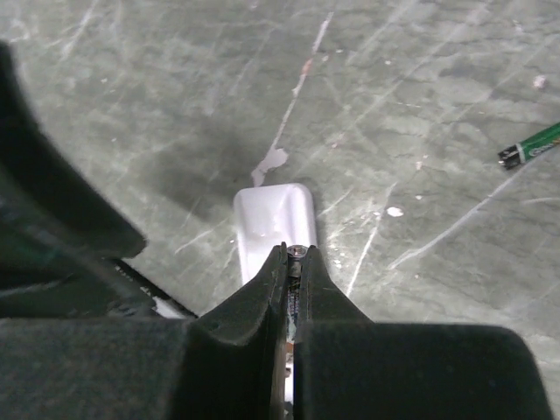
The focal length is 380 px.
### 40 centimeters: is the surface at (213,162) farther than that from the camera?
no

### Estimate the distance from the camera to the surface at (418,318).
20.9 centimeters

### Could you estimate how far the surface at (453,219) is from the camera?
19.5 centimeters

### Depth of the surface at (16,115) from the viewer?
18.2 centimeters

